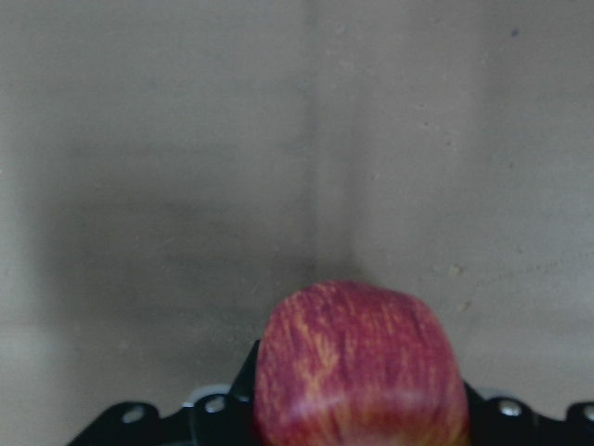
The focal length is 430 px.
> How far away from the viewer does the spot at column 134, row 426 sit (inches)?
It's about 4 in away.
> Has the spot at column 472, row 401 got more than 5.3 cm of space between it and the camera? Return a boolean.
True
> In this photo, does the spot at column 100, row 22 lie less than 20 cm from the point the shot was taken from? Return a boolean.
True
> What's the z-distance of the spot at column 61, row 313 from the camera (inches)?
Its depth is about 6 in.
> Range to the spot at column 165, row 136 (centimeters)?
Around 13 cm.
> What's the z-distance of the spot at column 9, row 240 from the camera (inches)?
Depth: 6 in.
